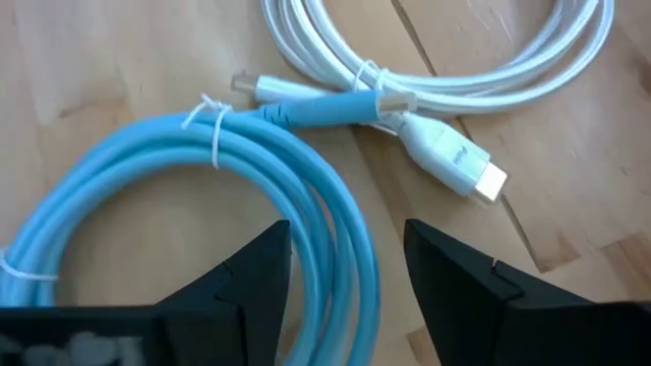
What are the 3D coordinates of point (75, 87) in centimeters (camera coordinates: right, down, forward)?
(-11.8, -4.5, 15.7)

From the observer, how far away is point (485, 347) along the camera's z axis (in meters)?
0.068

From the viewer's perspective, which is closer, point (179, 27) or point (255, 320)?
point (255, 320)

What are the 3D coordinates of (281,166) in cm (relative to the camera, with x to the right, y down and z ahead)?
(-1.5, -0.5, 11.5)

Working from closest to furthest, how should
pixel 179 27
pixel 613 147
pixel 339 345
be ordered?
pixel 339 345 < pixel 613 147 < pixel 179 27

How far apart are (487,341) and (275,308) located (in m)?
0.049

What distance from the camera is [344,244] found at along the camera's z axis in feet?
0.384

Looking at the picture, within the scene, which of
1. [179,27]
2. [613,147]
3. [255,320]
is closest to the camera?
[255,320]

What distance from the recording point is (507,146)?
14.1 centimetres

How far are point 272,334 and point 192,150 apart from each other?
7.0 centimetres

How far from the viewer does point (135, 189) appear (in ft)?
0.473

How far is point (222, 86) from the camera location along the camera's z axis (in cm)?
15.4

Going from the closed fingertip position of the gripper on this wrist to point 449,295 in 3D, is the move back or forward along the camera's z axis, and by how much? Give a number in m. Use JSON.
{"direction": "back", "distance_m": 0.026}

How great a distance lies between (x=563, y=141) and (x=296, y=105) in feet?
0.373

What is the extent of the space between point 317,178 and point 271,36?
3.30 inches

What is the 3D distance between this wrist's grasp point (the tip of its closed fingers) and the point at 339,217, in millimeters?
11

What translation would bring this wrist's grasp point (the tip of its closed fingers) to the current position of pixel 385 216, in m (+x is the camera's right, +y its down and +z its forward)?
(0.015, -0.004, 0.028)

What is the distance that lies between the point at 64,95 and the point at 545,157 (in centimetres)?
22.0

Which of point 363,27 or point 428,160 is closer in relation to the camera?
point 428,160

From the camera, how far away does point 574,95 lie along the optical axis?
5.70 inches

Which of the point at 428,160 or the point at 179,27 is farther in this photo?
the point at 179,27

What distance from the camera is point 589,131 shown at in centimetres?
14.1

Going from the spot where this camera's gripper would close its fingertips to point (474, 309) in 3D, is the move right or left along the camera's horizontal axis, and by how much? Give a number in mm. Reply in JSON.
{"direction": "right", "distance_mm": 22}

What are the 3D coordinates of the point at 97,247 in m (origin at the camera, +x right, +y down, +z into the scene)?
(-0.096, 0.028, 0.139)

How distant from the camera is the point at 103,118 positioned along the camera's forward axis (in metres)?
0.153

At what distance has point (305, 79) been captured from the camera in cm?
15.2

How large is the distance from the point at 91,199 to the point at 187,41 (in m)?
0.086
